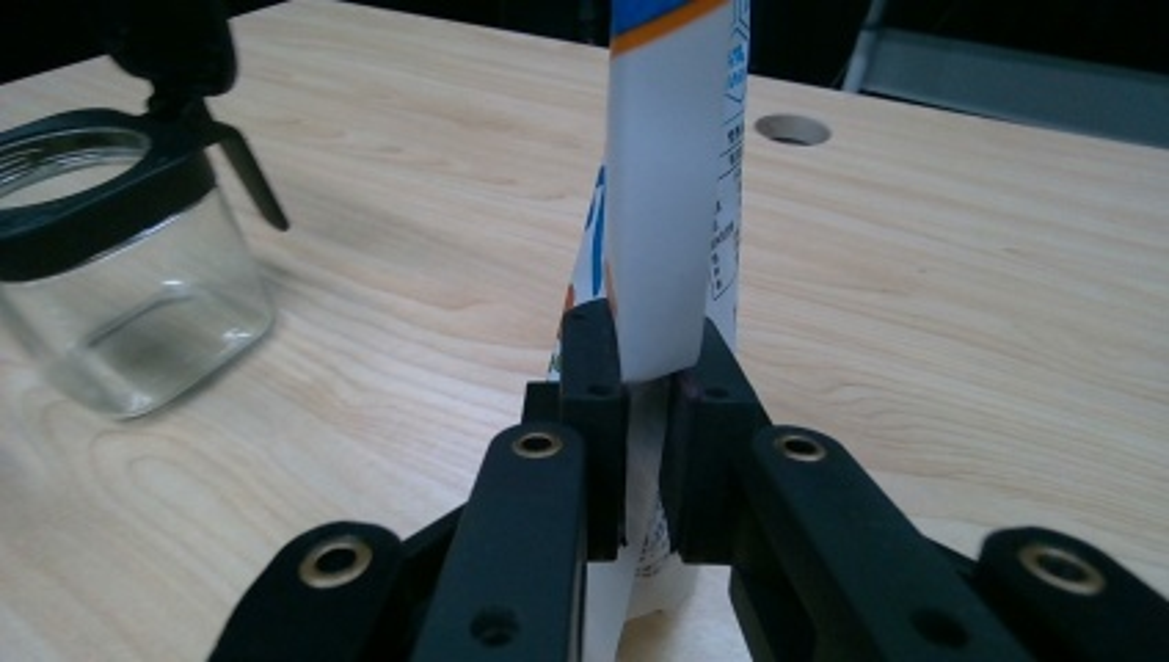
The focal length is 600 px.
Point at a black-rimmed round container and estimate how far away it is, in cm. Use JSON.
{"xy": [136, 304], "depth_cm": 19.5}
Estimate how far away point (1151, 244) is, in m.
0.30
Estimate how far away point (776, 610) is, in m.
0.07
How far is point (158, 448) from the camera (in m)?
0.21
